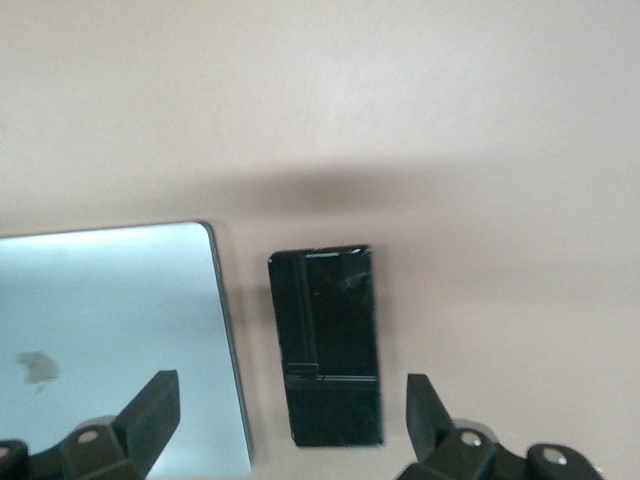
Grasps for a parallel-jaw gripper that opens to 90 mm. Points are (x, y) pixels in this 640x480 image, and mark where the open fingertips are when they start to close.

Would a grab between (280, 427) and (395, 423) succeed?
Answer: No

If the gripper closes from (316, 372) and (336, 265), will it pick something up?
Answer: No

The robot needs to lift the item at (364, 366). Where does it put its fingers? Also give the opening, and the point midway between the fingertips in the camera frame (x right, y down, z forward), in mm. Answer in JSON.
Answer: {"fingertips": [[269, 351], [391, 346]], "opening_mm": 90, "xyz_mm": [5, 79, 285]}

